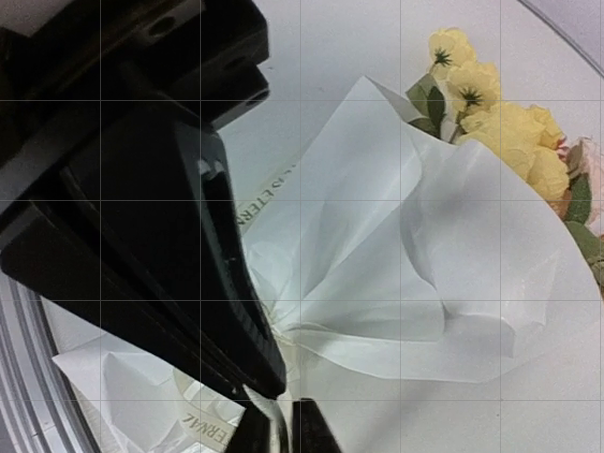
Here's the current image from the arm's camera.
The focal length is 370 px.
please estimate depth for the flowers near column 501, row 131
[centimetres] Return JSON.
{"answer_cm": 22.4}
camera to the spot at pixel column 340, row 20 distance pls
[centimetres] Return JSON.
{"answer_cm": 39.3}
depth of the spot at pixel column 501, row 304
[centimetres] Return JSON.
{"answer_cm": 18.9}
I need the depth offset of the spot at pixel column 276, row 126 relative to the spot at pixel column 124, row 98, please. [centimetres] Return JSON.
{"answer_cm": 29.1}
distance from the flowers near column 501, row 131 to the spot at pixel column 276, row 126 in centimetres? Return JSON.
{"answer_cm": 20.6}
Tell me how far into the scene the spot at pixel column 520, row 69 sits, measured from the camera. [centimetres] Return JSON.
{"answer_cm": 35.7}
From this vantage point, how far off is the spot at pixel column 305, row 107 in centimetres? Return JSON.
{"answer_cm": 35.2}
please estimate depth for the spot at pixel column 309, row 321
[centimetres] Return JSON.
{"answer_cm": 22.2}
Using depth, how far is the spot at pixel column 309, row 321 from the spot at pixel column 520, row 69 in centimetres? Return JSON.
{"answer_cm": 37.5}
